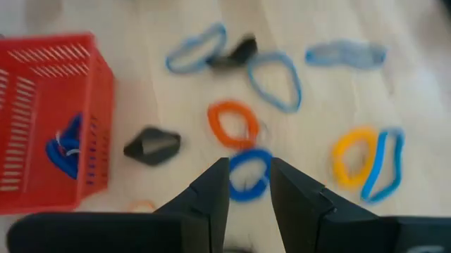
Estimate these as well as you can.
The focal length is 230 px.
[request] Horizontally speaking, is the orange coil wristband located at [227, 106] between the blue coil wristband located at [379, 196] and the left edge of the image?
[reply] Yes.
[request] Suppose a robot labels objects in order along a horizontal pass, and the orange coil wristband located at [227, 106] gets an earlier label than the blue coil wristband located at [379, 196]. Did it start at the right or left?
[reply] Left.
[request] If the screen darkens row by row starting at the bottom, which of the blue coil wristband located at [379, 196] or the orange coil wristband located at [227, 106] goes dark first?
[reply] The blue coil wristband.
